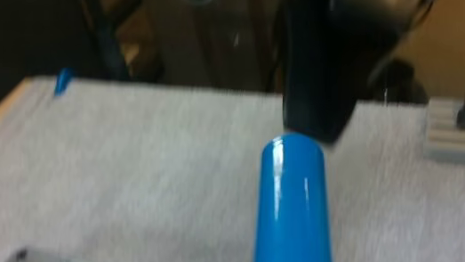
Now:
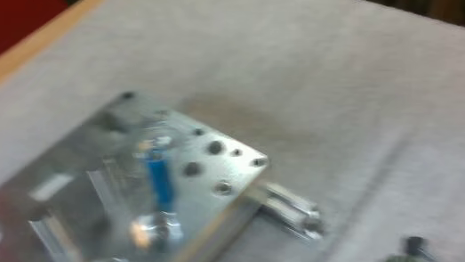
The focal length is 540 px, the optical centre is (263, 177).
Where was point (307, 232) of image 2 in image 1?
out of view
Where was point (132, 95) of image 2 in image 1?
[25, 254]
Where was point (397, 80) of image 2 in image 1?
hidden
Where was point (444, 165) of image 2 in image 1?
[367, 243]
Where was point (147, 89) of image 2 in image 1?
[42, 236]
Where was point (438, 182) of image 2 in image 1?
out of view
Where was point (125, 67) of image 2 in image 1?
[13, 217]
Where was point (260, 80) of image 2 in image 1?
[163, 197]
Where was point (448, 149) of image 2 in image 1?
[366, 225]
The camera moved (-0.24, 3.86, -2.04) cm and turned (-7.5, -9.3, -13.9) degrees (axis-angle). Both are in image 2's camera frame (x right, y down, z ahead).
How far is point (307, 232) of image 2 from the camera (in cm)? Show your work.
In image 1: out of view, so can't triangulate
Estimated depth ≈ 45.3 cm
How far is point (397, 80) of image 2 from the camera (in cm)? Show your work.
In image 1: hidden, so can't triangulate
Estimated depth ≈ 57.8 cm
